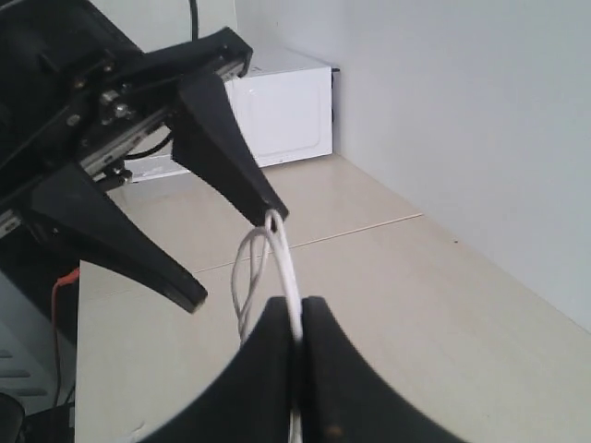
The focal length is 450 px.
- depth of point (376,151): 109.2 cm
- camera range gap point (69,395) over point (334,309): 40.4 cm
- point (235,88) depth (from camera): 110.0 cm
- point (446,72) depth from viewpoint: 80.9 cm
- farthest of point (320,88) and point (518,112): Point (320,88)
